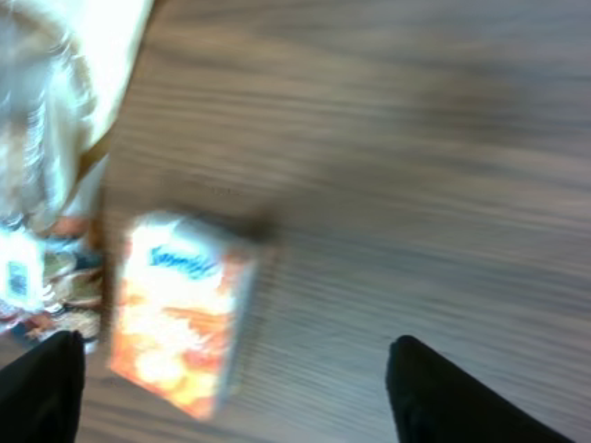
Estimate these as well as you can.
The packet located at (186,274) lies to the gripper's left.
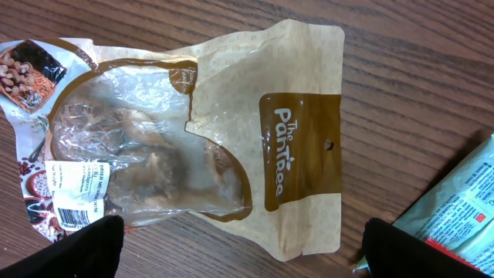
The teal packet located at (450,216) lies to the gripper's right.
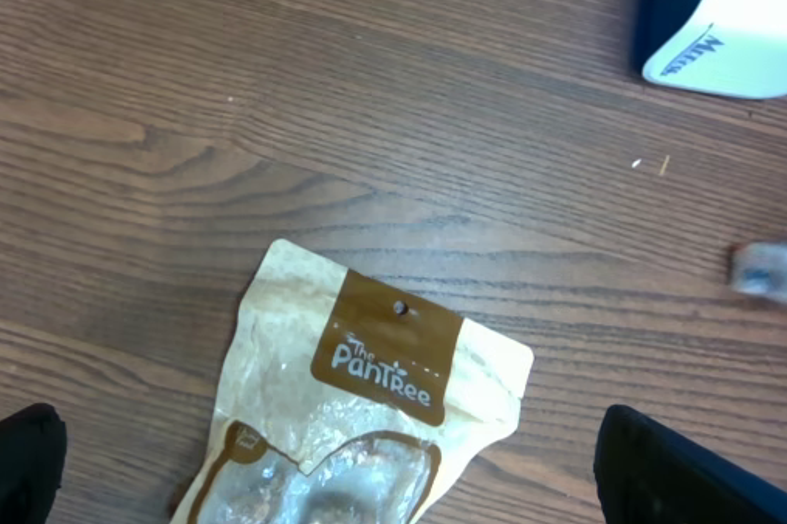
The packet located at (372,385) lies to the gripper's right.
